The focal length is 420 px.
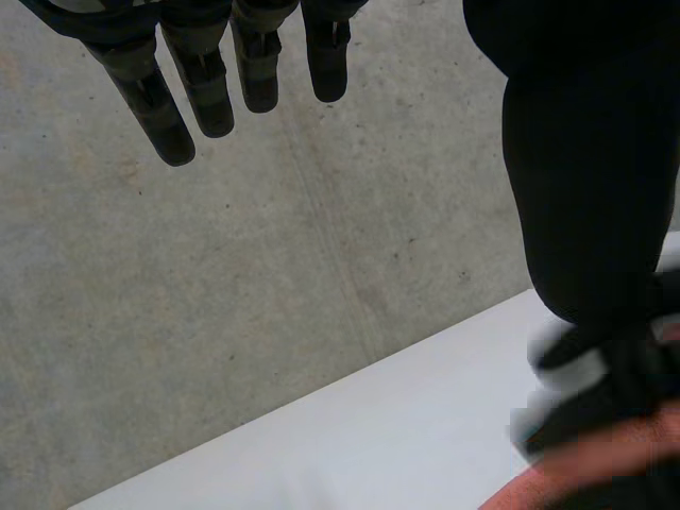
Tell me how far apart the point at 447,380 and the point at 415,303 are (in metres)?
0.220

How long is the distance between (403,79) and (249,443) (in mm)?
632

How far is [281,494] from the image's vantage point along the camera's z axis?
393 mm

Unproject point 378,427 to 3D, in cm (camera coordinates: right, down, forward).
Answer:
(4.1, 18.5, 45.5)

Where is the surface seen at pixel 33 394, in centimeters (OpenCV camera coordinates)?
(-40.8, 18.1, 54.8)

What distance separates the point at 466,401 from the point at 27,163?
2.081ft

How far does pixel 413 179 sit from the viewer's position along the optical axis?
2.389ft

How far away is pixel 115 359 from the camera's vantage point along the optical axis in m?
0.578

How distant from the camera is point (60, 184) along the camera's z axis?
0.567 meters

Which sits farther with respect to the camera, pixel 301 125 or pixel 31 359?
pixel 301 125

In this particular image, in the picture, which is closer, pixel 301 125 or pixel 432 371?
pixel 432 371

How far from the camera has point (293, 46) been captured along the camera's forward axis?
675 millimetres

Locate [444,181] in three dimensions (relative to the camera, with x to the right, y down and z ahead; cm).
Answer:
(18.5, -13.9, 74.6)

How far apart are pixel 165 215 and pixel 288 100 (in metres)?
0.264

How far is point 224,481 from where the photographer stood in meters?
0.458

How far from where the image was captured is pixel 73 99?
577mm

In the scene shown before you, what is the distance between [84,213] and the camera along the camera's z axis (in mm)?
575

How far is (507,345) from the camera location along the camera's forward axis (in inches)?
21.69

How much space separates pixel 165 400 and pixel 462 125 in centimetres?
67.3

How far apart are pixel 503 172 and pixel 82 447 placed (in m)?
0.813

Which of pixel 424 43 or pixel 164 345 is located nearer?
pixel 164 345
